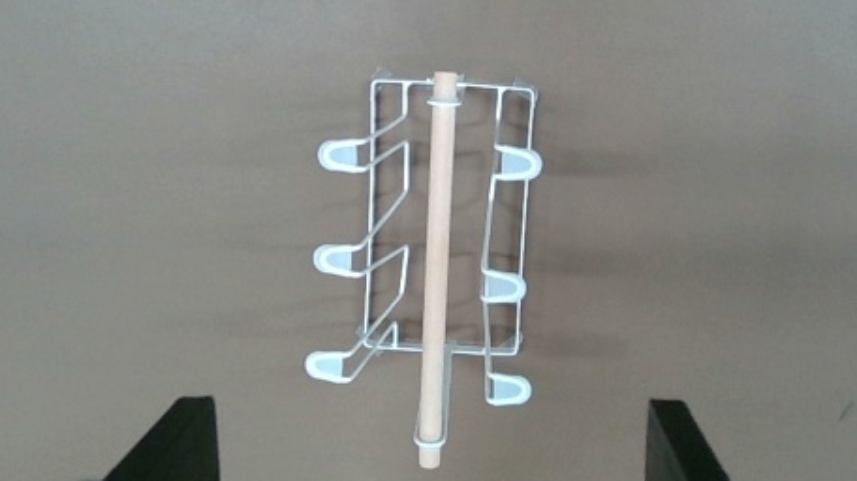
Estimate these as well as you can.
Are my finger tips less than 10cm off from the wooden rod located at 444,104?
Nope
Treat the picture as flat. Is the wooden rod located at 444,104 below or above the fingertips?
Above
